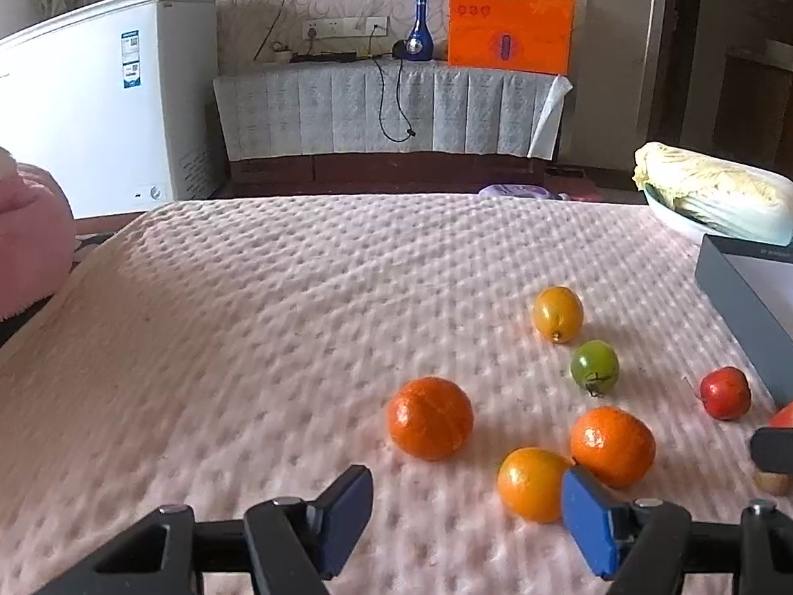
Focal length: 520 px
Hauling the green tomato seen at column 594, row 367 over to the small red fruit seen at column 724, row 389, which side of the green tomato seen at column 594, row 367 is the leading side, right or left? Right
When the small red fruit seen at column 724, row 389 is spotted before the yellow fruit seen at column 529, row 483 during a straight side-to-side glance across the photo, toward which side, left or right, is the glance moving? Left
Would the green tomato seen at column 594, row 367 be on the left or right hand side of a person facing the camera head-on? Left
